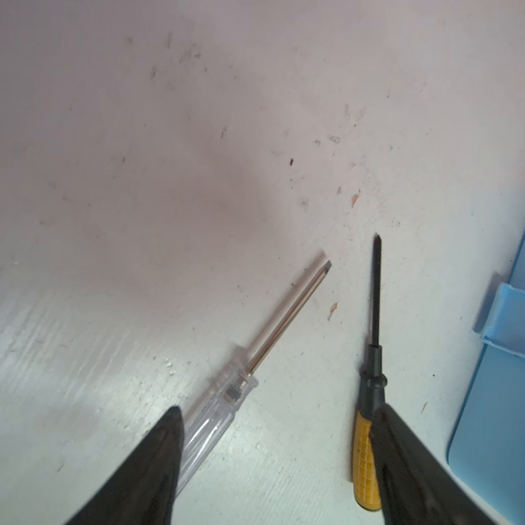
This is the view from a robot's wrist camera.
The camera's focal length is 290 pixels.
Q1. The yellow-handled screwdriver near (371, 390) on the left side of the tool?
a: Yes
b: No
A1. b

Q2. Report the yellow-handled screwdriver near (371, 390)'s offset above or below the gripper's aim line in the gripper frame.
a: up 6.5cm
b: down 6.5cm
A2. b

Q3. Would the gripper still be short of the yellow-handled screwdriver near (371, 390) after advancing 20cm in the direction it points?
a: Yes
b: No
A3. b

